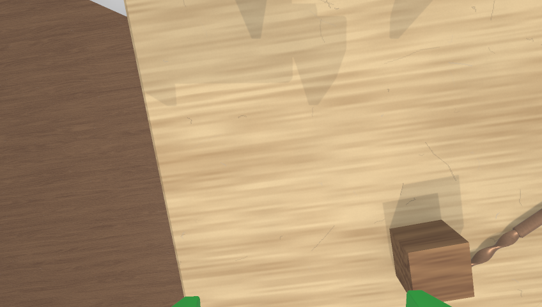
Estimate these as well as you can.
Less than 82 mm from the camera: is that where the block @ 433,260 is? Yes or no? No.
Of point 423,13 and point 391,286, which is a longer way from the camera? Point 391,286.
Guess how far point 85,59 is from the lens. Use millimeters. 1141 mm.
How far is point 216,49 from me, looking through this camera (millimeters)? 211 mm.
